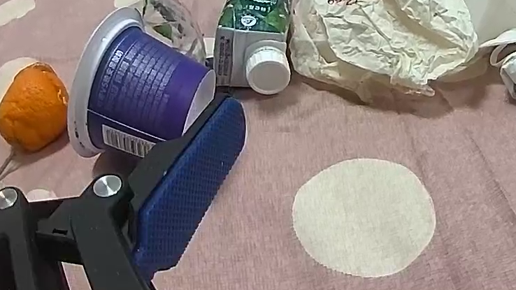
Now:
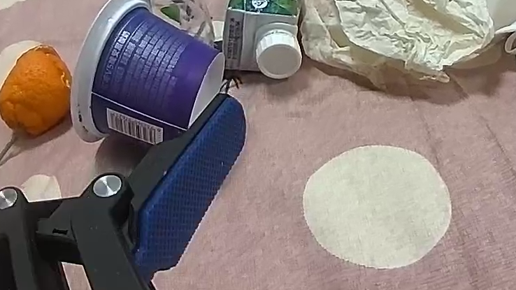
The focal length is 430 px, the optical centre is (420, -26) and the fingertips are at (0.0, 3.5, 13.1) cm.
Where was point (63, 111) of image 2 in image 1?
[61, 128]
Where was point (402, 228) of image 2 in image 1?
[387, 239]
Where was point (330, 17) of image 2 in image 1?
[318, 34]
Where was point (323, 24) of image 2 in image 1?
[311, 41]
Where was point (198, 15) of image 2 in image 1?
[190, 33]
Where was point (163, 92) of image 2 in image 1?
[156, 109]
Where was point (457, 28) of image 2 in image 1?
[442, 42]
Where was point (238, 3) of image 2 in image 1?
[228, 21]
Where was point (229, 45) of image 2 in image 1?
[220, 62]
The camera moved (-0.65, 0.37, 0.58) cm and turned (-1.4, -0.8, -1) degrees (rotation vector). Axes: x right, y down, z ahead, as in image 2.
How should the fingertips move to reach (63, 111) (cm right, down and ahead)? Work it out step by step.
Match in image 1: (61, 128)
Lens distortion: too large to triangulate
Depth ≈ 20.1 cm
Right of the camera ≈ -23.8 cm
Down from the camera ≈ 9.2 cm
From the fingertips = (right, down, depth) - fingertips = (-23.8, 9.2, 20.1) - (0.0, 3.5, 13.1) = (-23.8, 5.7, 7.0) cm
Would closing now pinch that exact spot? no
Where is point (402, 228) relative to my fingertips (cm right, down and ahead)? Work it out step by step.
Match in image 1: (387, 239)
Lens distortion: too large to triangulate
Depth ≈ 16.1 cm
Right of the camera ≈ -0.8 cm
Down from the camera ≈ 10.9 cm
From the fingertips = (right, down, depth) - fingertips = (-0.8, 10.9, 16.1) - (0.0, 3.5, 13.1) = (-0.8, 7.4, 3.0) cm
Would closing now pinch that exact spot? no
